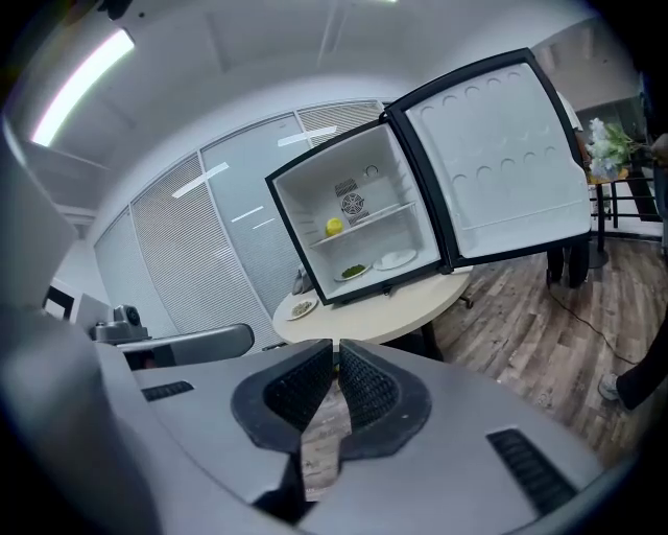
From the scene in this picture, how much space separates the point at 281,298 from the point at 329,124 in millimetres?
1958

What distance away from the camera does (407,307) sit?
0.365 metres

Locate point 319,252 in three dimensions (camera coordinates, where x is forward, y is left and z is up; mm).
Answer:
(587, 57, 41)

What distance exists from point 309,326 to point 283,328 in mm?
129

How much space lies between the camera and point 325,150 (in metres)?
0.389

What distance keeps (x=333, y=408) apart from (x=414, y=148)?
4.374ft

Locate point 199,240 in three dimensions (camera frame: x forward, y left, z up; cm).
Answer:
(125.8, 132.3, 21.8)

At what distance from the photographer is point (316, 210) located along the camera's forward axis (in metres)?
0.646

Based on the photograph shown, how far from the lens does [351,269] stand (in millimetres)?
625

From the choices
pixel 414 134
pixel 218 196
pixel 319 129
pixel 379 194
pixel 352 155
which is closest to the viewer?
pixel 414 134

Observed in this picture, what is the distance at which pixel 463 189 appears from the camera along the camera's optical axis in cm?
28.1

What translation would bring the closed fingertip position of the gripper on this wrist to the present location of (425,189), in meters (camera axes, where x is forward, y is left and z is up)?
(0.232, -0.230, 0.235)

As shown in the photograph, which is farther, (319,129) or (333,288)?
(319,129)

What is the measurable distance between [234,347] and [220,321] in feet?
5.760

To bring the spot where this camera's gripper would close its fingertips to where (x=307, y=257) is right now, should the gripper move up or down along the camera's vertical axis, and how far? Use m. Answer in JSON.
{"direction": "up", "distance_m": 0.070}

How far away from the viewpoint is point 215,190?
4.073ft

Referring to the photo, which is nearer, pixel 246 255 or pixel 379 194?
pixel 379 194

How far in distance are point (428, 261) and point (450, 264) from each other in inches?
2.52

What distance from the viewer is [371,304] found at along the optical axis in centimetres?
45.7

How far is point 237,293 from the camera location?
4.545ft

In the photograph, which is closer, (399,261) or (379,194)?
(399,261)

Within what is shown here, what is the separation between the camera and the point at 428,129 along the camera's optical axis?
0.874 feet

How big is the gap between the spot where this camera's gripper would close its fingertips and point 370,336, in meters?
0.263

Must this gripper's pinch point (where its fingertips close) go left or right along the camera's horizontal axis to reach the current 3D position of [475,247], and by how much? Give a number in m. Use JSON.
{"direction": "right", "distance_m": 0.322}

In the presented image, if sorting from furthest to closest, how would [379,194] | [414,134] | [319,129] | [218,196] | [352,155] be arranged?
[319,129] → [218,196] → [379,194] → [352,155] → [414,134]

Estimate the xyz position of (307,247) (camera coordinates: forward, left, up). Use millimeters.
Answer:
(495, 89, 51)

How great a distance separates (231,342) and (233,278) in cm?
154.6
